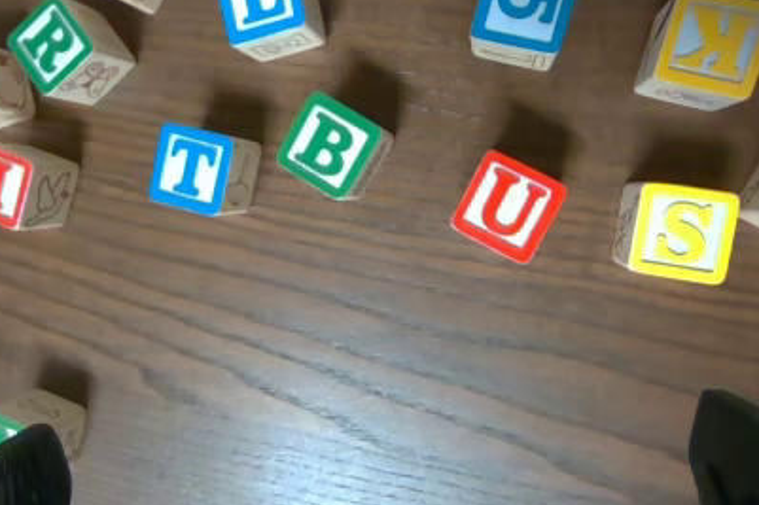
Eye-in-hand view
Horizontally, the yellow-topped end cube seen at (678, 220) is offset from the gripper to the right.
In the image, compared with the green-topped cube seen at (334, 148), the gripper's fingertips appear lower.
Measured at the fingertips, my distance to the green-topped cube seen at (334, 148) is 6 inches.
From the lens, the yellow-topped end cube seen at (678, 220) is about 8 inches away.
